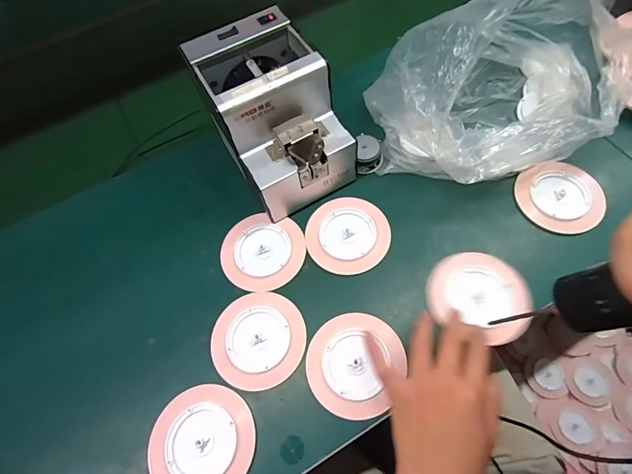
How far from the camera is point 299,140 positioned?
1.273 feet

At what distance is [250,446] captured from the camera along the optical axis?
35.7 cm

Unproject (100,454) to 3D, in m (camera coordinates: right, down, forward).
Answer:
(-0.213, 0.214, 0.371)

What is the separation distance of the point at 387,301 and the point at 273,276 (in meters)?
0.135

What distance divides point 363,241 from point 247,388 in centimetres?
20.4

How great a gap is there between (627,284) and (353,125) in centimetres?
45.8

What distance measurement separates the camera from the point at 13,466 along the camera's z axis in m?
0.368

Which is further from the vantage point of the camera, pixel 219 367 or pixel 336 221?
pixel 336 221

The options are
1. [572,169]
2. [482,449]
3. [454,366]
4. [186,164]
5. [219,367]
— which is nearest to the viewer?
[482,449]

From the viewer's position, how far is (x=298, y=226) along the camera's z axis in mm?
451

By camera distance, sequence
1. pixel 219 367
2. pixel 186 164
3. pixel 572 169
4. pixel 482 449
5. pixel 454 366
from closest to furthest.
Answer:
pixel 482 449
pixel 454 366
pixel 219 367
pixel 572 169
pixel 186 164

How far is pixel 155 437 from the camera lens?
0.366 metres

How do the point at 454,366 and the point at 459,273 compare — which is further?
the point at 459,273

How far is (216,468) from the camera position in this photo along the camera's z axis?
1.145ft

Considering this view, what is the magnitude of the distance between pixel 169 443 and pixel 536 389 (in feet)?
2.637

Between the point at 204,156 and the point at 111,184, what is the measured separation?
0.130m

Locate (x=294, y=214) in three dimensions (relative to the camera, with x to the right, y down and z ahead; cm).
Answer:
(-2.8, -3.0, 46.2)

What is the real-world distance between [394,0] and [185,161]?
88.4cm

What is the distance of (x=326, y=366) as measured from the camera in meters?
0.378

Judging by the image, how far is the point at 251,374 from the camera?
15.08 inches

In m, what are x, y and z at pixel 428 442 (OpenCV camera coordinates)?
(0.094, 0.171, 0.301)

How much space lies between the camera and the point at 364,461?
0.487m

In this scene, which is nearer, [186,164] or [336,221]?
[336,221]
